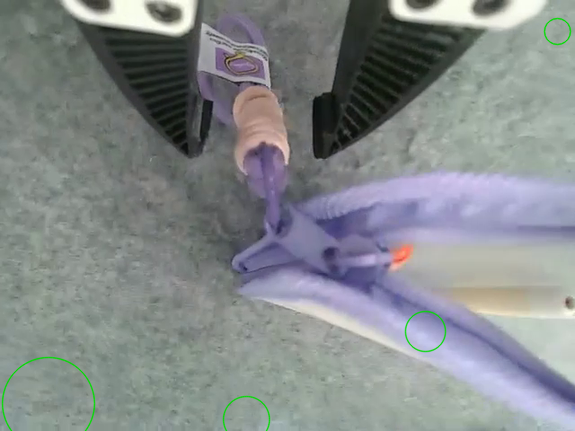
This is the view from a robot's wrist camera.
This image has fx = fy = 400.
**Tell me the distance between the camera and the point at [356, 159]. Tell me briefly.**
It's about 9.6 inches away.

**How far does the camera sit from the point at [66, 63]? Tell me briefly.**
It's roughly 7.8 inches from the lens.

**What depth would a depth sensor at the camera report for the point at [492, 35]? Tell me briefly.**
I'd estimate 9.0 inches.

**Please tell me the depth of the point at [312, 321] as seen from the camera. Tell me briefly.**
The point at [312, 321] sits about 11.4 inches away.

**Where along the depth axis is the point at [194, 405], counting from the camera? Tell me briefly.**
Roughly 12.0 inches.

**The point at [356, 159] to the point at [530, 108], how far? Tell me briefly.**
That's roughly 4.4 inches.

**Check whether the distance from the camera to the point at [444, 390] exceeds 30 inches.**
no

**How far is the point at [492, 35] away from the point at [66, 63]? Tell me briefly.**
About 8.9 inches, straight-line.

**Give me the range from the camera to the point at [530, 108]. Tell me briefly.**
9.8 inches or so.

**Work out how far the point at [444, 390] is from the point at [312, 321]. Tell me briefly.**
Around 5.8 inches.

